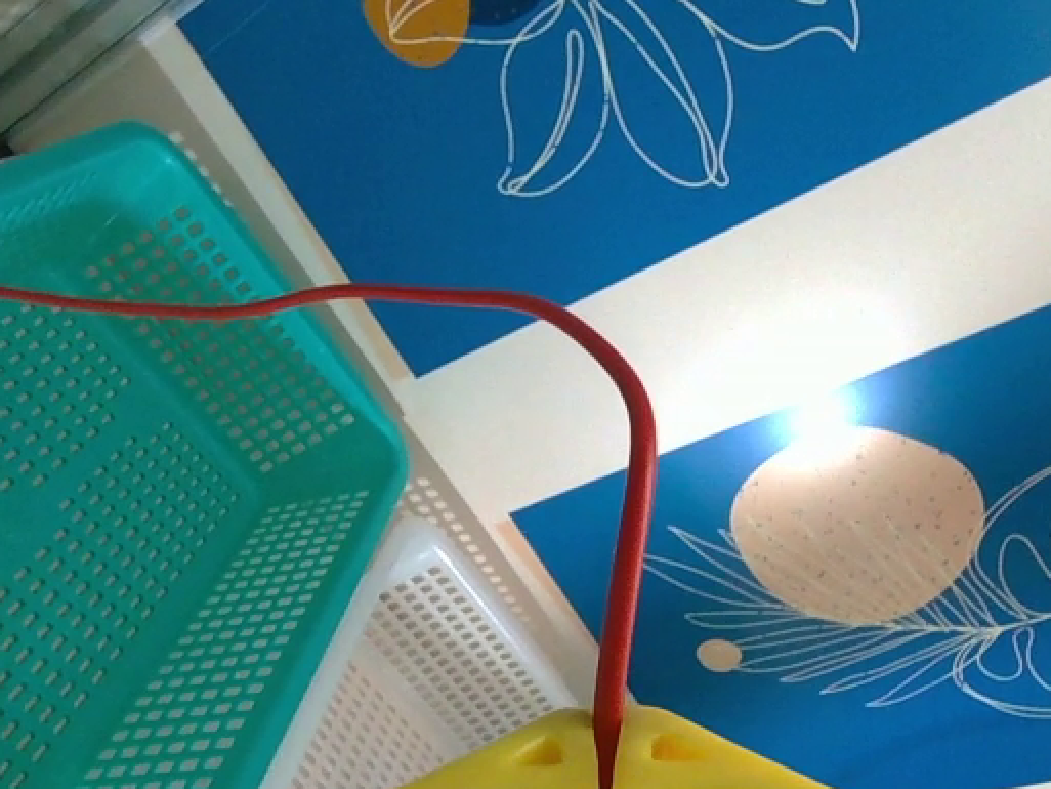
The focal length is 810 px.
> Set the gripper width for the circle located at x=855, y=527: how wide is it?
About 170 mm
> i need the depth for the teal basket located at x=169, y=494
About 489 mm
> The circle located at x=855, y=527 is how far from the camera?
About 571 mm
